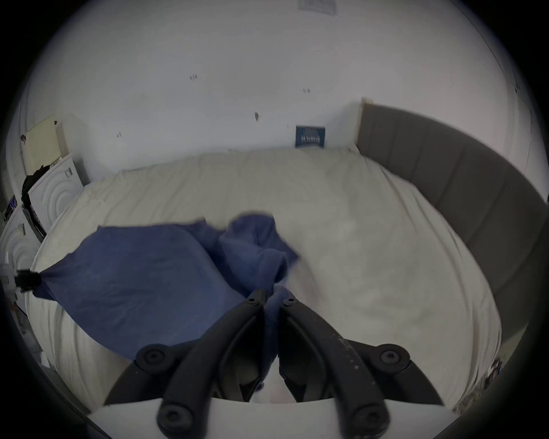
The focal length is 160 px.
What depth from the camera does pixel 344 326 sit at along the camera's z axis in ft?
0.633

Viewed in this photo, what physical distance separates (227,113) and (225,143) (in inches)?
7.04

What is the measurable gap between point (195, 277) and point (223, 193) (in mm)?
284

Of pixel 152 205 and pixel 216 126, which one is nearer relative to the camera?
pixel 152 205

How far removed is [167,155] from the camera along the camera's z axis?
849 millimetres

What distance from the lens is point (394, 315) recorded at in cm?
18.8

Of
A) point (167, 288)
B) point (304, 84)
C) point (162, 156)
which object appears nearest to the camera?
point (167, 288)

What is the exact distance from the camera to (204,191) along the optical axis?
47.0cm

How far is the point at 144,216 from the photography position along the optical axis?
14.80 inches

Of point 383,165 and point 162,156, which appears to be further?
point 162,156

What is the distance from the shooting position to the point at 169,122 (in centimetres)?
72.0

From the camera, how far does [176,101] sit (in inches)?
25.52

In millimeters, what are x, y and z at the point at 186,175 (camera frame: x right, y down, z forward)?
(-359, -180, 579)

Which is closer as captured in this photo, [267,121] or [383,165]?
[383,165]

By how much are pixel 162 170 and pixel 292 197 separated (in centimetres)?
68.6

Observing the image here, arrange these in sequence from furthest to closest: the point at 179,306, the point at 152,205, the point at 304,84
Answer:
1. the point at 304,84
2. the point at 152,205
3. the point at 179,306

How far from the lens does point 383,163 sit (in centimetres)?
58.2

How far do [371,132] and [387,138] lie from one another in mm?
142

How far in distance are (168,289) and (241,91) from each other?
3.039 feet

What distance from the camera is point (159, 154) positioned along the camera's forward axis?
83.4 cm

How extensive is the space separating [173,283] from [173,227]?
127mm

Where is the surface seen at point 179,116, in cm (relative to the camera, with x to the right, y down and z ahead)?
(-55.3, -60.1, 71.4)

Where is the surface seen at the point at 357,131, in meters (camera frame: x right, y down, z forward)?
(0.483, -0.519, 0.783)
